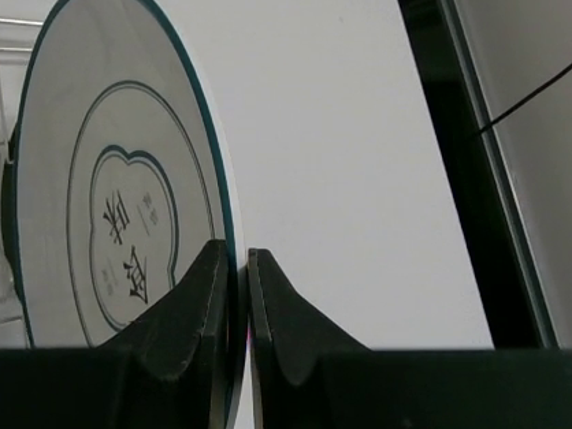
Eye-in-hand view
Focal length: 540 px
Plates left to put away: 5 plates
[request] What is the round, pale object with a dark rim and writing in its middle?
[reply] A plate
[request] I need to know which of the spot at pixel (524, 369) and the spot at pixel (199, 129) is farther from the camera.
[reply] spot at pixel (199, 129)
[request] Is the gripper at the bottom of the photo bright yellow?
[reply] No, the gripper is black.
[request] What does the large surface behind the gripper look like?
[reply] It is a plain, smooth, pale surface with a dark gap beside it.
[request] Is the spot at pixel (122, 313) or is the spot at pixel (471, 226) the farther one from the camera?
[reply] spot at pixel (471, 226)
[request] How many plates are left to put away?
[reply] 5 plates
[request] From where this photo was taken, how far away is the white plate at (118, 217)? I need it in centimetres.
[reply] 19.6
